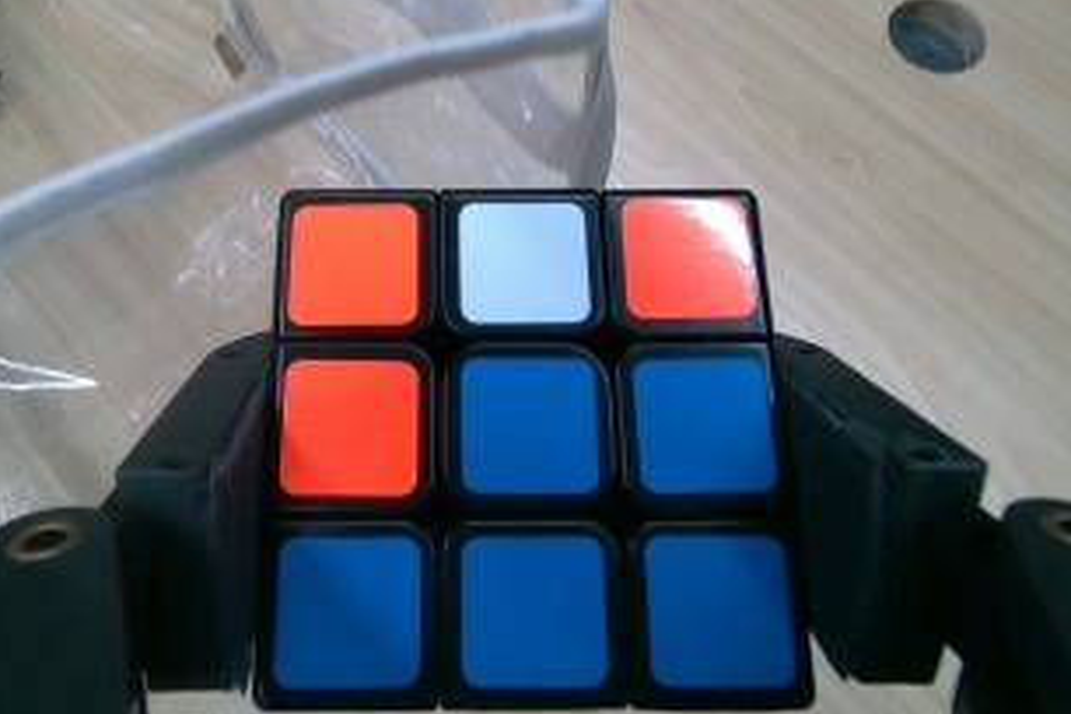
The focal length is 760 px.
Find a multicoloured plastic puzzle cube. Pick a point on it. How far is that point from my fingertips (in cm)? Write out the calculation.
Where the fingertips would meet: pixel (503, 369), depth ≈ 11.2 cm
Multicoloured plastic puzzle cube: pixel (526, 446), depth ≈ 8.6 cm
Forward = object depth - fingertip depth = 8.6 - 11.2 = -2.6 cm
Right of the fingertips ≈ 0.1 cm
Down from the fingertips ≈ 0.7 cm
Distance = √(forward² + right² + down²) = √((-2.6)² + 0.1² + 0.7²) = 2.7 cm
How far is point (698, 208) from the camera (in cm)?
9.5
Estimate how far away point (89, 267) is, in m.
0.357
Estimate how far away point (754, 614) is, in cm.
8.0
